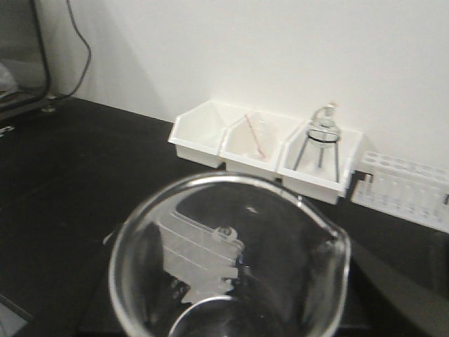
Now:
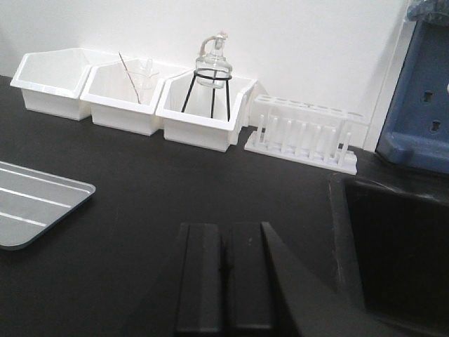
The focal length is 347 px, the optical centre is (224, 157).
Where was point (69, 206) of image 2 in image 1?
[232, 260]
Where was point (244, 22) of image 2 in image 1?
[354, 85]
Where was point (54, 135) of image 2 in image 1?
hidden
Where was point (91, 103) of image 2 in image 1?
[227, 159]
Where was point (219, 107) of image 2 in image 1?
[327, 155]
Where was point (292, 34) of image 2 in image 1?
[400, 96]
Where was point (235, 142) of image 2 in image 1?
[344, 195]
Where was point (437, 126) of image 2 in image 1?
out of view
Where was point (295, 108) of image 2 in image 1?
[401, 170]
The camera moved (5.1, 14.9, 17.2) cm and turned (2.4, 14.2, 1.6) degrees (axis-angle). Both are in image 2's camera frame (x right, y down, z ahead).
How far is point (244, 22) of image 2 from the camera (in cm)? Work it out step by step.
In image 1: (354, 85)
Lens distortion: small
With the camera's turn undone = (354, 85) rotated by (-2.4, -14.2, -1.6) degrees = (260, 102)
Parallax in y = 102 - 22 = 80 px
Pixels from centre = 102 - 157 = -55 px
Depth = (focal length * move down - pixels from centre * move ahead) / parallax = (347 * 14.9 - (-55) * 17.2) / 80 = (5170.3 - (-946)) / 80 = 6116.3 / 80 = 76.5 cm
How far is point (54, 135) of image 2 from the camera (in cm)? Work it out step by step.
In image 1: hidden, so can't triangulate
Depth ≈ 62.5 cm
